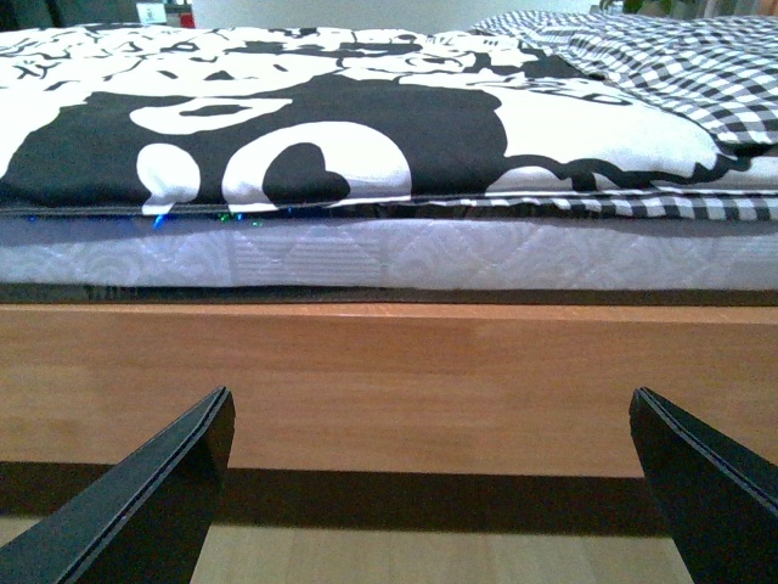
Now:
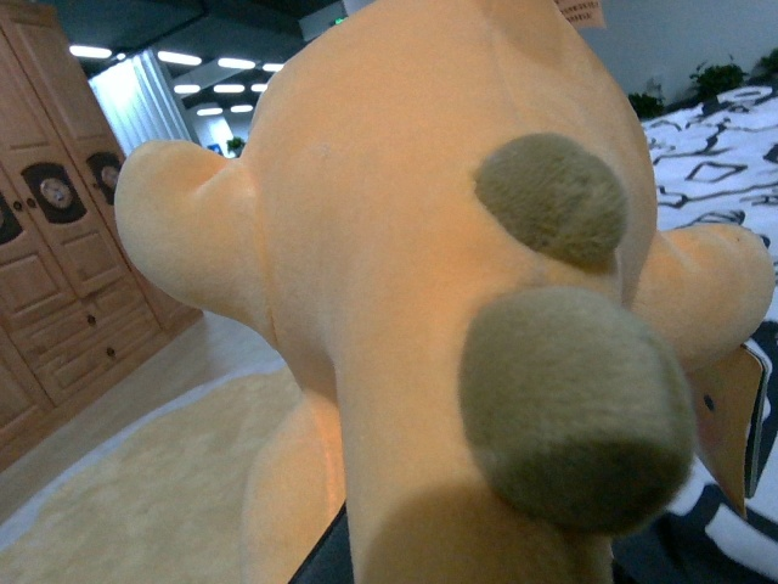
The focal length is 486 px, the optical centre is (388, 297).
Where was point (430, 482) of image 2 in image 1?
moved
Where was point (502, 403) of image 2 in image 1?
moved
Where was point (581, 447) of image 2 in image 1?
moved
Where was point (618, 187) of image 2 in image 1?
moved
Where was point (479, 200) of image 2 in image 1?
moved
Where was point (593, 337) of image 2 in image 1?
moved
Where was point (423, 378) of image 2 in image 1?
moved
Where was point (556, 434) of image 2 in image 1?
moved
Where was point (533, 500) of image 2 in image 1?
on the gripper
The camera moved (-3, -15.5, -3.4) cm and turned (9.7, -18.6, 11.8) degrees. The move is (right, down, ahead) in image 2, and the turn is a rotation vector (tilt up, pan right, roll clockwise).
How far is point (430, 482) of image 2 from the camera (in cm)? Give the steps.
In image 1: it moved, so can't triangulate
Depth ≈ 5.2 cm
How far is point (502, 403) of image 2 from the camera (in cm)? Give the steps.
In image 1: it moved, so can't triangulate
Depth ≈ 4.9 cm
